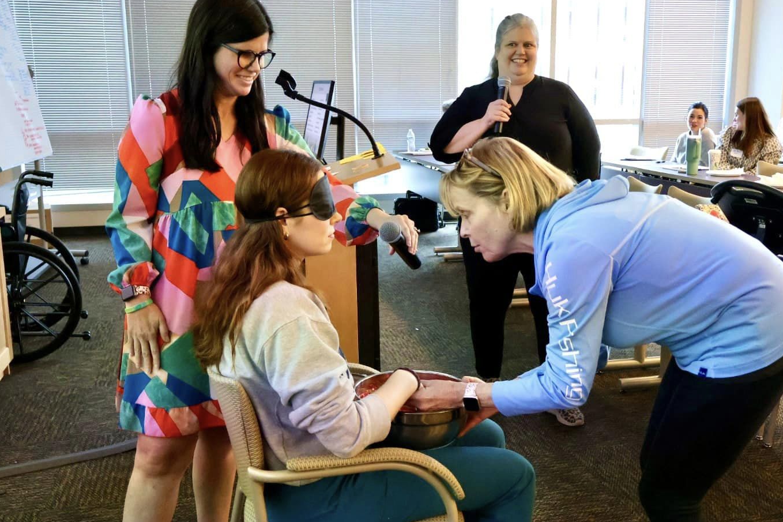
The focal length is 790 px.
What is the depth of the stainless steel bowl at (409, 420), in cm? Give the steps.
Opposite edges: (359, 380), (459, 380)
Real span ≈ 18.5 cm
Apparent span = 459 − 359 = 100 px
Depth = focal length × real span / apparent span = 790 × 18.5 / 100 = 146.2 cm
